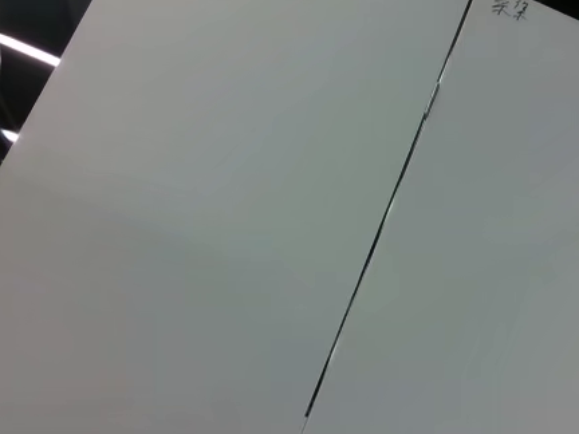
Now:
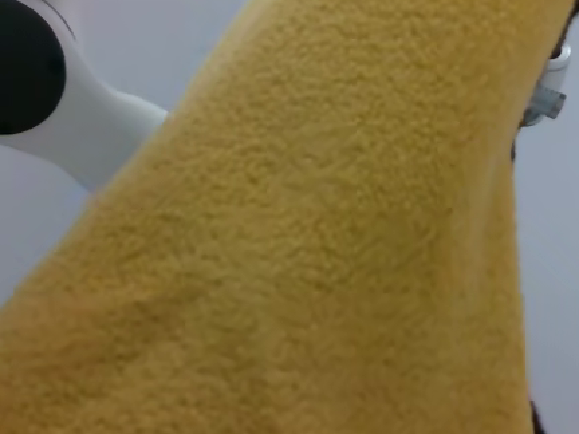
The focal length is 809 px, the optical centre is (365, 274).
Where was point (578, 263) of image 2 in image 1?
out of view
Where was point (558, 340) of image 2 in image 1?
out of view
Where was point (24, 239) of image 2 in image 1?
out of view
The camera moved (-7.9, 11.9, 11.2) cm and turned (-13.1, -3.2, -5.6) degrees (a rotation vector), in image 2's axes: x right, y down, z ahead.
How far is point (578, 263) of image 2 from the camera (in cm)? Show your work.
Match in image 1: out of view, so can't triangulate
Estimated depth ≈ 72.5 cm
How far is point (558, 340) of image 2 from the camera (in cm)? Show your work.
Match in image 1: out of view, so can't triangulate
Estimated depth ≈ 72.3 cm
